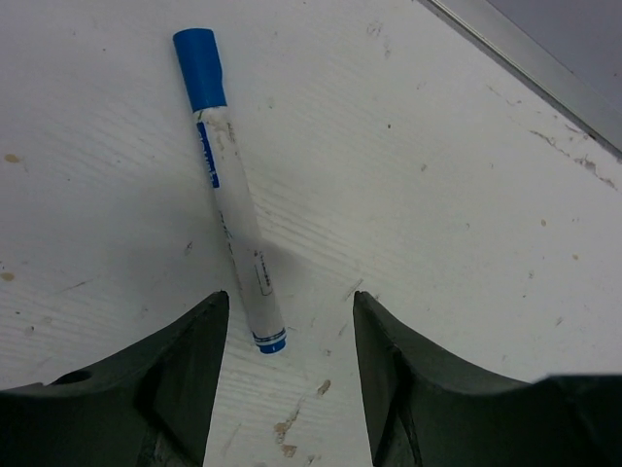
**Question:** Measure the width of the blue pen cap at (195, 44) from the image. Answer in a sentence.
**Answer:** To fit around the blue pen cap at (195, 44), the fingers should spread 1.6 centimetres.

